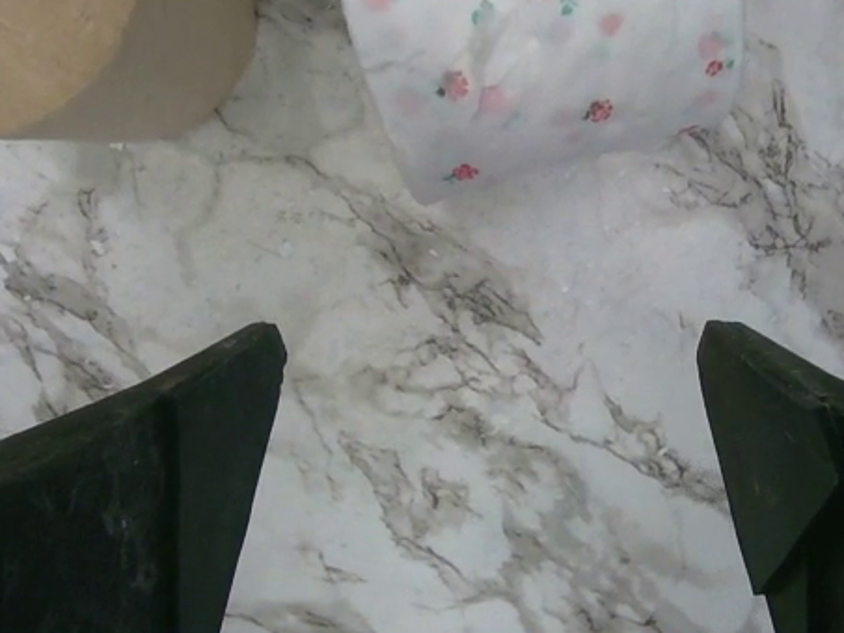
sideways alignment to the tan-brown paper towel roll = 11 cm left.
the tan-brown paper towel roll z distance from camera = 20 cm.
